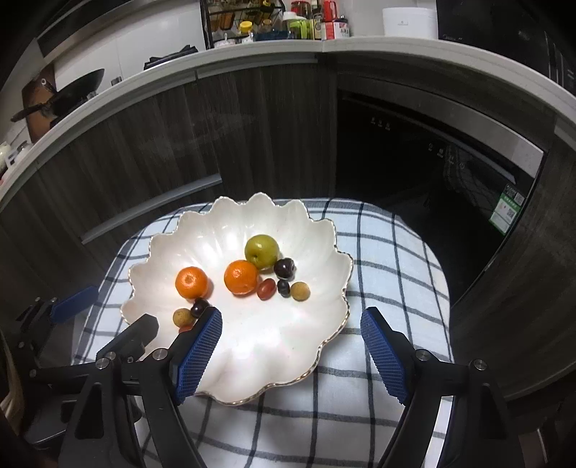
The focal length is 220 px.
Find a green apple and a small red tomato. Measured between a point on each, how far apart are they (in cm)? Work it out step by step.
Green apple: at (261, 251), depth ≈ 28.1 cm
Small red tomato: at (266, 288), depth ≈ 27.1 cm
Difference across the image ≈ 4.7 cm
Depth difference = 28.1 - 27.1 = 1.0 cm
Straight-line distance = sqrt(difference across the image^2 + depth difference^2) = sqrt(4.7^2 + 1.0^2) = 4.8 cm
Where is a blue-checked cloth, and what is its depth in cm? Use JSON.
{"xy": [337, 418], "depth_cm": 17.4}
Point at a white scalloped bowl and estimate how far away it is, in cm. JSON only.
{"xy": [270, 343], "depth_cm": 23.5}
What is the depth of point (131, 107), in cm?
37.9
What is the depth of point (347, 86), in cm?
49.5
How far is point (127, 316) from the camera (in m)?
0.20
